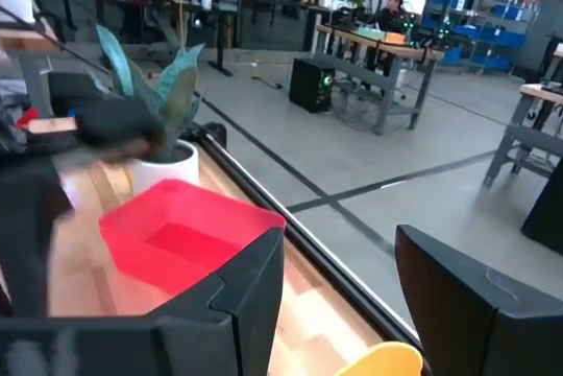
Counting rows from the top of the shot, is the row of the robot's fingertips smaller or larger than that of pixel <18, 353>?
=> The row number is smaller for the robot's fingertips.
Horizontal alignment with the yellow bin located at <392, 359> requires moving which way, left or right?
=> Right, as far as I can tell.
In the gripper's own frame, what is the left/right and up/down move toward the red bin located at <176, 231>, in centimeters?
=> In the end effector's frame, pointing the fingers straight at the red bin located at <176, 231> calls for a shift of 20.4 centimeters to the left and 16.8 centimeters down.
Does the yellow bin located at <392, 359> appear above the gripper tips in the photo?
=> No.
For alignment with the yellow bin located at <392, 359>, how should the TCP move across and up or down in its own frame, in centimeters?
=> You'd move 5.4 centimeters to the right and 17.8 centimeters down.
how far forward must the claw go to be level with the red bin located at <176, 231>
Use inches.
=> Around 12.8 inches to go.
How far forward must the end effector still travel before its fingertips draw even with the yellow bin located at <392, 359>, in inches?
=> Close to 4.7 inches.
